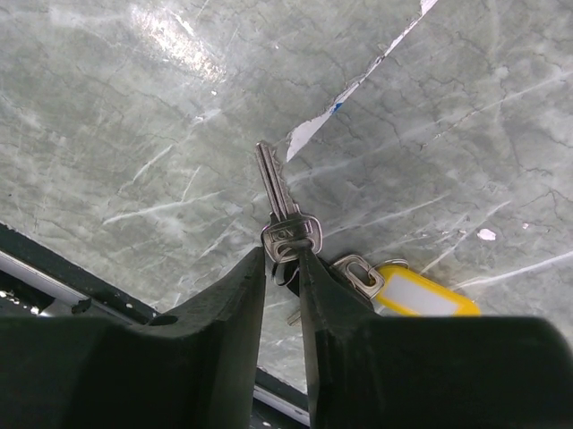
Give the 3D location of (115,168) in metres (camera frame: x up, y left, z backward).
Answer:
(0.017, 0.069, -0.136)

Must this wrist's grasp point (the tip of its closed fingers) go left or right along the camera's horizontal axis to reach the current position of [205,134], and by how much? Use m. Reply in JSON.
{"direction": "left", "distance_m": 0.027}

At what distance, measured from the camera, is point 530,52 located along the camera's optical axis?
0.11 m

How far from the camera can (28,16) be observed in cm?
11.0

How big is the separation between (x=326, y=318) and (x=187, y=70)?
0.302ft

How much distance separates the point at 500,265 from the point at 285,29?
0.13 m

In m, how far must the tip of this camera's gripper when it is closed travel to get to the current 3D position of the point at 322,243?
0.02

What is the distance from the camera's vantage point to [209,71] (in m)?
0.12

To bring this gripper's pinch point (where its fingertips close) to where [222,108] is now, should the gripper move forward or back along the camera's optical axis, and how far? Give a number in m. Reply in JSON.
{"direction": "back", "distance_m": 0.026}

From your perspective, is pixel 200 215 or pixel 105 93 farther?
pixel 200 215

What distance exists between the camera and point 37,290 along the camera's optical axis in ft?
0.58

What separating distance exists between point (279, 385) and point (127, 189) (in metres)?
0.14

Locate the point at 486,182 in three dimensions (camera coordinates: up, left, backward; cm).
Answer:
(1.2, -7.4, -13.5)

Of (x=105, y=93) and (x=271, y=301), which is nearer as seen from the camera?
(x=105, y=93)

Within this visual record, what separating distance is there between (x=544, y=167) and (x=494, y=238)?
34mm

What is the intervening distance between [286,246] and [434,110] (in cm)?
7.4

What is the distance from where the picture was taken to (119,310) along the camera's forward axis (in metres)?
0.19

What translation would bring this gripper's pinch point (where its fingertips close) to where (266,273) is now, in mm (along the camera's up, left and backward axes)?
(-9, 7, -9)

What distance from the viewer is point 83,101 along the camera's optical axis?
0.404 ft

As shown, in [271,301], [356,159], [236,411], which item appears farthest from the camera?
[271,301]

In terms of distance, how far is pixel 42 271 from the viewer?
177 mm

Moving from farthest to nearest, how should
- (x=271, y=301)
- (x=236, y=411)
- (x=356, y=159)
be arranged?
1. (x=271, y=301)
2. (x=356, y=159)
3. (x=236, y=411)

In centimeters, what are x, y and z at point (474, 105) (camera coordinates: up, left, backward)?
(3.7, -6.3, -12.0)

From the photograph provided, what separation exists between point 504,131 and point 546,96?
0.02 m

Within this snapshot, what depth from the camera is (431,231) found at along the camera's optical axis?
0.15 meters

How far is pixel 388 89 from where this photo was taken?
119 mm

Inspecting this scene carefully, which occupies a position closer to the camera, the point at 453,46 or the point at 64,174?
the point at 453,46
